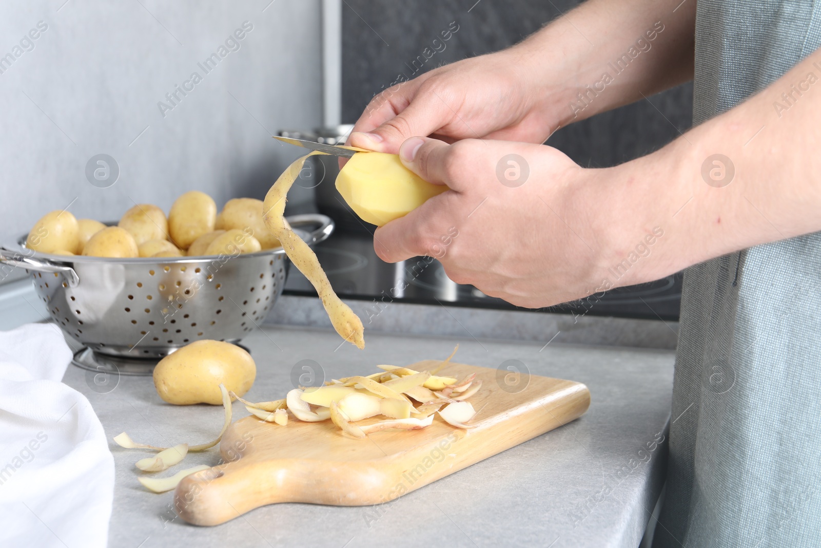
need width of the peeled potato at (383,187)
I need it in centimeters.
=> roughly 4.7 cm
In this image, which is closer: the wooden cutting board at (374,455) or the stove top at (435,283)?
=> The nearer one is the wooden cutting board.
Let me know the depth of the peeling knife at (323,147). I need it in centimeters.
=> The depth is 73.1 cm.
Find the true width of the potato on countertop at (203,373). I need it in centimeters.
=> 4.7 cm or so.
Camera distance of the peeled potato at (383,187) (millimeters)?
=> Approximately 727 mm.
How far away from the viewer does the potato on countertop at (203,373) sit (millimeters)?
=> Approximately 816 mm.
